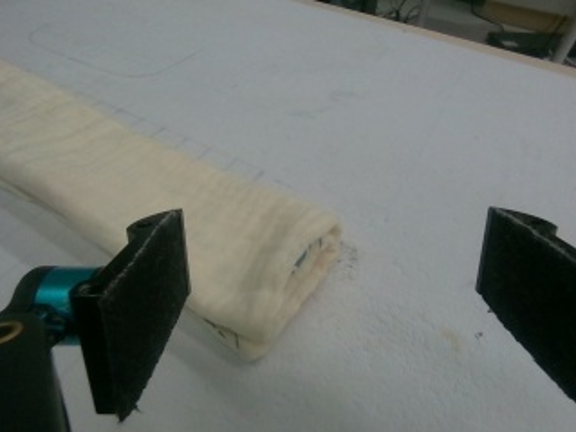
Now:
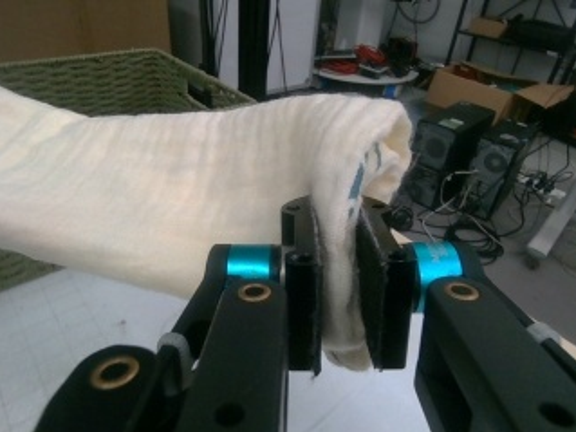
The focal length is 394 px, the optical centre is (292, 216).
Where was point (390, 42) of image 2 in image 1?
out of view
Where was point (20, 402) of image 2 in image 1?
out of view
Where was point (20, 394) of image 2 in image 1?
out of view
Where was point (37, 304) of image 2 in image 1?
out of view
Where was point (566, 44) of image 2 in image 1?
out of view
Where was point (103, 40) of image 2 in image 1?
out of view
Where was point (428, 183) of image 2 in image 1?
hidden
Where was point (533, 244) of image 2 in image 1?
hidden
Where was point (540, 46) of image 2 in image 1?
out of view
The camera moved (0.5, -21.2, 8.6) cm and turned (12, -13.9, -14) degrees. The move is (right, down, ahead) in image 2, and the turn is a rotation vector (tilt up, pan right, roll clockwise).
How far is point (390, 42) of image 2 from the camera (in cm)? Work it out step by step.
In image 1: out of view, so can't triangulate
Depth by eye ≈ 312.5 cm
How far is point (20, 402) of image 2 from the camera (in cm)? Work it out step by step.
In image 1: out of view, so can't triangulate
Depth by eye ≈ 26.7 cm
